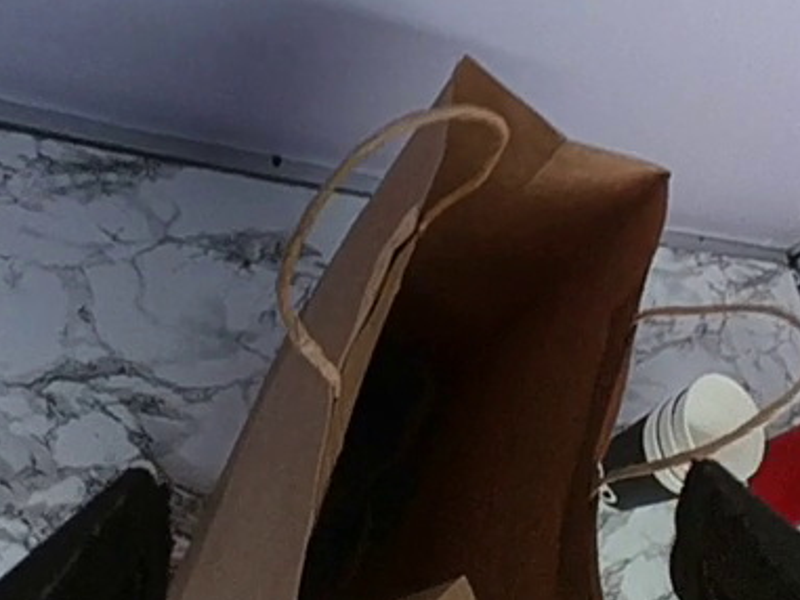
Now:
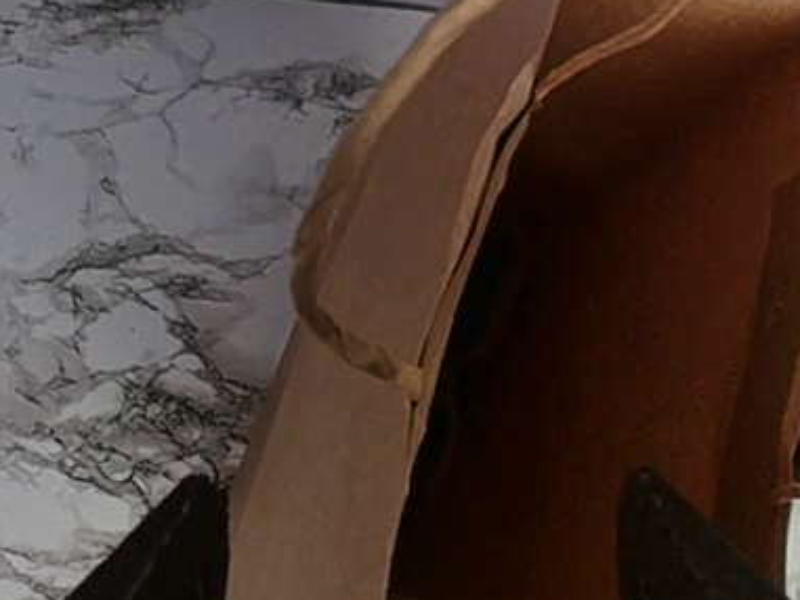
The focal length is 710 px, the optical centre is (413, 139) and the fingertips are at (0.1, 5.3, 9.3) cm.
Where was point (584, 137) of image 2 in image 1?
[473, 283]
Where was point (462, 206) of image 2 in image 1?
[369, 284]
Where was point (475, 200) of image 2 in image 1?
[377, 285]
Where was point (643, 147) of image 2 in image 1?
[522, 296]
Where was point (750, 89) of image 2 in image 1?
[596, 243]
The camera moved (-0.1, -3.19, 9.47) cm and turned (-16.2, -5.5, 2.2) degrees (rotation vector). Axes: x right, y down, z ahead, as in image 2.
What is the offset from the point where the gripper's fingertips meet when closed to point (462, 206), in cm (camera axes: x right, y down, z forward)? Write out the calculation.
Same point in image 1: (369, 284)
Lens distortion: small
Without the rotation = (369, 284) rotated by (16.2, 5.5, -2.2) degrees = (439, 81)
Disparity in y = 81 - 206 = -125 px
Pixels from centre = 81 - 139 = -58 px
Depth = (focal length · move down - pixels from centre · move ahead) / disparity = (710 · (-3.19) - (-58) · 9.47) / (-125) = (-2264.9 - (-549.26)) / (-125) = -1715.64 / (-125) = 13.7 cm
Right of the camera = (x - centre x) · depth / focal length = (462 - 413) · 13.7 / 710 = 0.9 cm
Down from the camera = (y - centre y) · depth / focal length = (206 - 139) · 13.7 / 710 = 1.3 cm
From the fingertips = (right, down, depth) - fingertips = (0.9, 1.3, 13.7) - (0.1, 5.3, 9.3) = (0.8, -4.0, 4.4) cm
If I closed now, would that point be between the fingertips? no
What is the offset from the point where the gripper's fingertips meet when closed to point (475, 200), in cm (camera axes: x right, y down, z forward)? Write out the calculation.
Same point in image 1: (377, 285)
Lens distortion: small
Without the rotation = (377, 285) rotated by (16.2, 5.5, -2.2) degrees = (447, 82)
Disparity in y = 82 - 200 = -118 px
Pixels from centre = 82 - 139 = -57 px
Depth = (focal length · move down - pixels from centre · move ahead) / disparity = (710 · (-3.19) - (-57) · 9.47) / (-118) = (-2264.9 - (-539.79)) / (-118) = -1725.11 / (-118) = 14.6 cm
Right of the camera = (x - centre x) · depth / focal length = (475 - 413) · 14.6 / 710 = 1.3 cm
Down from the camera = (y - centre y) · depth / focal length = (200 - 139) · 14.6 / 710 = 1.3 cm
From the fingertips = (right, down, depth) - fingertips = (1.3, 1.3, 14.6) - (0.1, 5.3, 9.3) = (1.2, -4.0, 5.3) cm
If I closed now, would that point be between the fingertips? no
